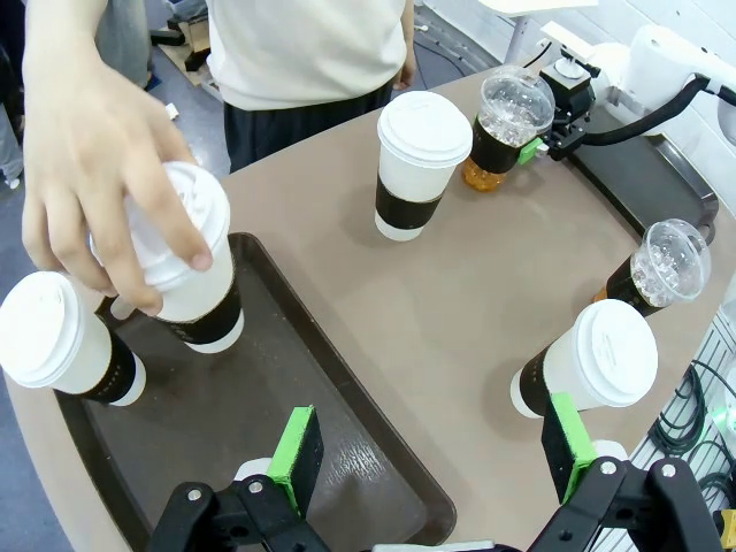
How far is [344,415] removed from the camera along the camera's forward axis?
1.316ft

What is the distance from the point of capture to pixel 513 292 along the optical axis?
1.594 ft

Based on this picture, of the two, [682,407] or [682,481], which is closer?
[682,481]

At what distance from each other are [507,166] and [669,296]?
9.96 inches

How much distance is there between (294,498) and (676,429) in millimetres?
760

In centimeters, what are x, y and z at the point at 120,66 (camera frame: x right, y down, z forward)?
(-113.8, -99.3, 149.4)

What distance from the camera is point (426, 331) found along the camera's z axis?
45.3cm

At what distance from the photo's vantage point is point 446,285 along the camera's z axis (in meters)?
0.480

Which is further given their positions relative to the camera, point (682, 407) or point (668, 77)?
point (682, 407)

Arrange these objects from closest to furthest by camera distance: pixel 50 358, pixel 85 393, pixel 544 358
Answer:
pixel 50 358, pixel 85 393, pixel 544 358

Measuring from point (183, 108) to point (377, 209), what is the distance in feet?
5.570

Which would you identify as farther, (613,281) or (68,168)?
(613,281)

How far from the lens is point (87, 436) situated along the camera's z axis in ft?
1.134

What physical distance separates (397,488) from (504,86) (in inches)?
17.38

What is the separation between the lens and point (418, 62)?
2.128 m

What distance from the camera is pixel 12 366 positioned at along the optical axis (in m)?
0.220

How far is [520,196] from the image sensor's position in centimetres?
55.4

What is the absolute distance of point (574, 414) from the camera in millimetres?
113

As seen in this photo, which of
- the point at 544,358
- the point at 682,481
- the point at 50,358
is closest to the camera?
the point at 682,481

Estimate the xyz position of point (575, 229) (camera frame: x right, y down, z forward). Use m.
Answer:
(0.296, -0.075, 0.542)

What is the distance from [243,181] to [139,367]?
0.878 ft

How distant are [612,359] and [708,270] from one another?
0.675ft

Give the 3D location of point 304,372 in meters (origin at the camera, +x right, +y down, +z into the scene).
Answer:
(-0.065, 0.092, 0.415)
